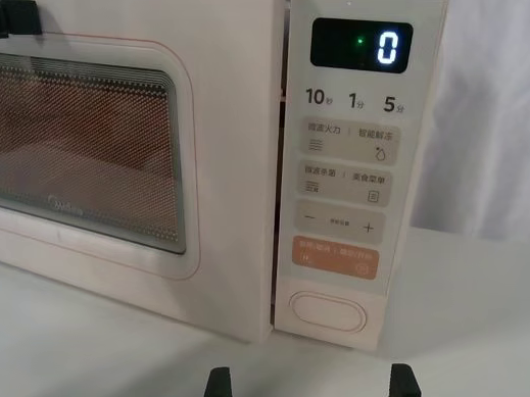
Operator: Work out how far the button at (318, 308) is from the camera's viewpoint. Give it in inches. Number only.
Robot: 11.7
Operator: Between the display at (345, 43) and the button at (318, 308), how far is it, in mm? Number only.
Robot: 177
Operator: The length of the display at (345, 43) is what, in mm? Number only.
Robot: 53
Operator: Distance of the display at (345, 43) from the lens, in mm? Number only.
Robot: 214
